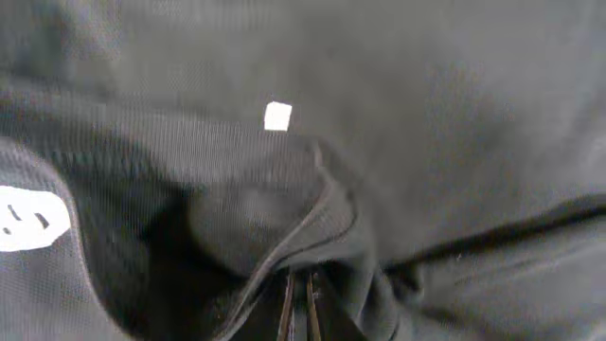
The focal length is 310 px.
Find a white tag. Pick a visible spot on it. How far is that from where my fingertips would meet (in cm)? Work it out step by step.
Where the fingertips would meet: at (300, 280), depth ≈ 9.5 cm
White tag: at (276, 116), depth ≈ 11.4 cm
Forward = object depth - fingertip depth = 11.4 - 9.5 = 1.9 cm
Right of the fingertips ≈ -0.9 cm
Down from the fingertips ≈ -5.4 cm
Distance = sqrt(forward^2 + right^2 + down^2) = sqrt(1.9^2 + (-0.9)^2 + (-5.4)^2) = 5.8 cm
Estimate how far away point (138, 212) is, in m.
0.104
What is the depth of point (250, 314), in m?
0.064
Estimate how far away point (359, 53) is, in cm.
11.9
